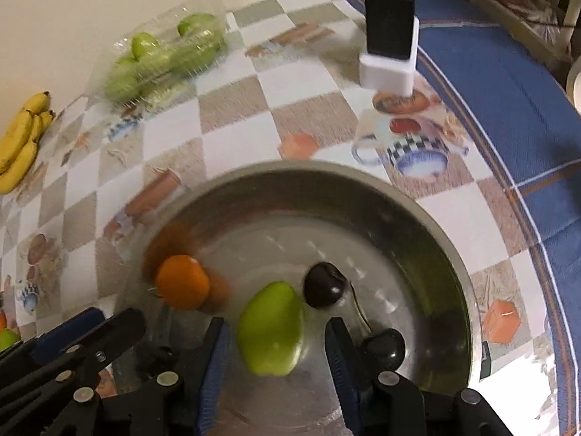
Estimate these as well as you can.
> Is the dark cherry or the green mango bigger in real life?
The green mango.
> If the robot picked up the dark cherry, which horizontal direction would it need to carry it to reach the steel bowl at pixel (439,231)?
Right.
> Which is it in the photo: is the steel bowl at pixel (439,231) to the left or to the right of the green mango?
Right.
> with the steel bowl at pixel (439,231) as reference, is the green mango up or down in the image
Down.
